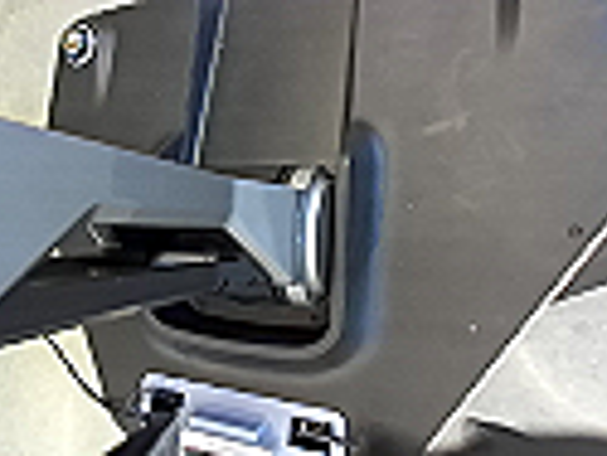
From where the picture was taken, the point at (201, 327) is about 44.2cm away.
The point at (585, 342) appears at a camera distance of 62.7cm.
The actual distance between the point at (16, 138) and the point at (279, 288) is close to 23.6cm.
Of the pair the point at (16, 138) and the point at (395, 429), the one farther out is the point at (395, 429).
The point at (313, 259) appears at a camera distance of 34.0cm.
From the viewpoint of this photo, the point at (109, 342) is 49.0cm away.
